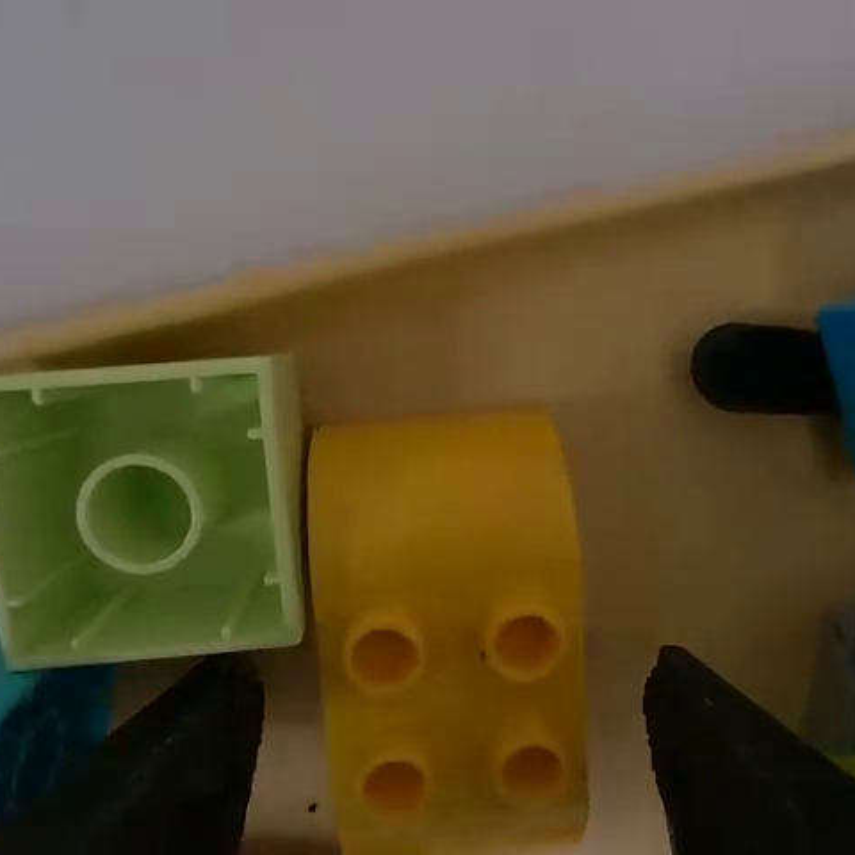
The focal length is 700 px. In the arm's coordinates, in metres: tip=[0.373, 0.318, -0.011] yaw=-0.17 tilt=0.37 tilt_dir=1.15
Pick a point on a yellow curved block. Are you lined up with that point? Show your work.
Yellow curved block: at (446, 590)
Spot straight below the gripper: (449, 686)
Offset right in the image ≈ -0.002 m
Offset up in the image ≈ 0.017 m
Image right, in the arm's axes = (cos(yaw), sin(yaw)) = (cos(-0.17), sin(-0.17)) = (0.986, -0.169)
Image up, in the arm's axes = (-sin(yaw), cos(yaw)) = (0.169, 0.986)
Move = offset right × image right + offset up × image up = -0.002 × (0.986, -0.169) + 0.017 × (0.169, 0.986) = (0.001, 0.017) m
New position = tip + move = (0.373, 0.318) + (0.001, 0.017) = (0.374, 0.335) m
Length of the move = √(0.001² + 0.017²) = 0.017 m
Lined up (within 0.02 m)? 0.017 < 0.02, so yes
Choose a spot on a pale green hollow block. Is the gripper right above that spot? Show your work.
Pale green hollow block: at (139, 510)
Spot straight below the gripper: (449, 686)
Offset right in the image ≈ -0.037 m
Offset up in the image ≈ 0.027 m
Image right, in the arm's axes = (cos(yaw), sin(yaw)) = (cos(-0.17), sin(-0.17)) = (0.986, -0.169)
Image up, in the arm's axes = (-sin(yaw), cos(yaw)) = (0.169, 0.986)
Move = offset right × image right + offset up × image up = -0.037 × (0.986, -0.169) + 0.027 × (0.169, 0.986) = (-0.032, 0.033) m
New position = tip + move = (0.373, 0.318) + (-0.032, 0.033) = (0.341, 0.351) m
Length of the move = √((-0.032)² + 0.033²) = 0.046 m
Lined up (within 0.02 m)? 0.046 ≥ 0.02, so no
